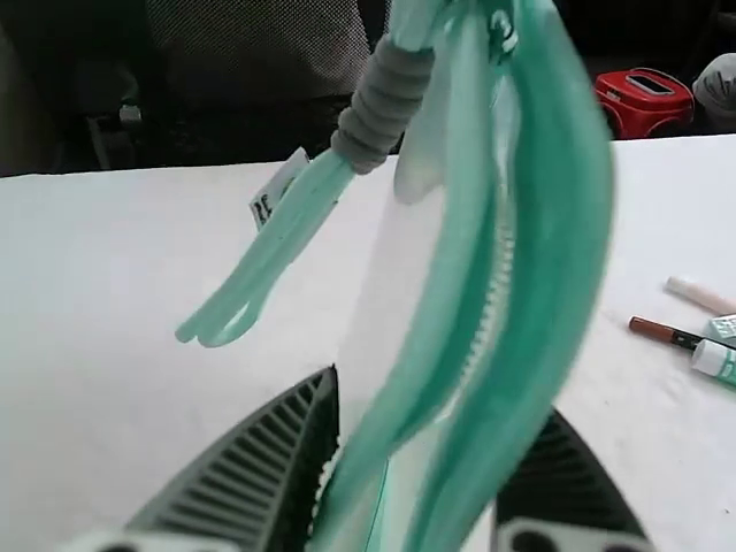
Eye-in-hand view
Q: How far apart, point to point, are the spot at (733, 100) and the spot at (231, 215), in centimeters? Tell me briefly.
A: Roughly 169.9 cm in a straight line.
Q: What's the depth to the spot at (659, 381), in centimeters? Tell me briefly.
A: The camera is 32.4 cm from the spot at (659, 381).
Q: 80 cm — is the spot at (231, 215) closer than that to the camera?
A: Yes.
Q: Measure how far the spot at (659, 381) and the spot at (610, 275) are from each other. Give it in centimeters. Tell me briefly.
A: roughly 10.3 cm
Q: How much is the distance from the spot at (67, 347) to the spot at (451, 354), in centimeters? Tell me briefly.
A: approx 28.0 cm
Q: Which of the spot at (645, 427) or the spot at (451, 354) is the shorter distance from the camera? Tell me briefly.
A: It's the spot at (451, 354).
